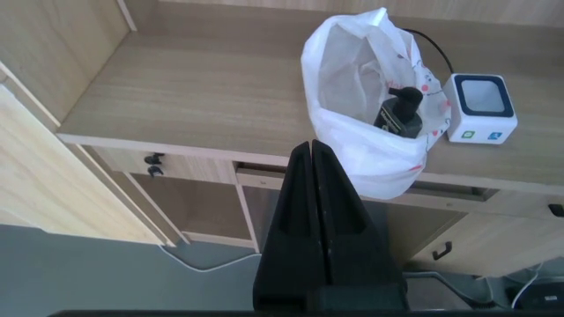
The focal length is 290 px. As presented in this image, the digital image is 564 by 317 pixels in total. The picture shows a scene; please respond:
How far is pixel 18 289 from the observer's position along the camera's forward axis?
41.15 inches

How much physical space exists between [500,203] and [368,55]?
0.397 m

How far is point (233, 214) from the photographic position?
3.472 ft

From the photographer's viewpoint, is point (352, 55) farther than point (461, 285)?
No

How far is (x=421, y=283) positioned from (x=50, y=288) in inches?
52.58

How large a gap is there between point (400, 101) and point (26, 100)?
0.584 metres

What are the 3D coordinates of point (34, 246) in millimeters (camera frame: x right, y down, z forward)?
(-963, 337, 1132)

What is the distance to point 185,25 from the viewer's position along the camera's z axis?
717 mm

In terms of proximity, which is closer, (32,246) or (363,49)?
(363,49)

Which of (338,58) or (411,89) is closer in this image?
(411,89)

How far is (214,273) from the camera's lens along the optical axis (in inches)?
41.96

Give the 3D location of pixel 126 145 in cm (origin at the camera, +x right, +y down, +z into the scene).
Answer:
(-27.8, -2.8, 52.3)

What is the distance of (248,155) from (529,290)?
1.163 metres

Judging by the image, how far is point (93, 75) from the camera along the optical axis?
1.961 ft

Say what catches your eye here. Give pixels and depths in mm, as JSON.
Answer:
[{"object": "white plastic shopping bag", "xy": [353, 151], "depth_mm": 421}, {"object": "dark pump bottle", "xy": [401, 110], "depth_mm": 411}, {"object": "white barcode scanner", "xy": [482, 107], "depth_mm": 487}]

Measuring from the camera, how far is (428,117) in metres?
0.432

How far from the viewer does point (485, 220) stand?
638 millimetres

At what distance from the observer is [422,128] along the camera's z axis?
16.48 inches
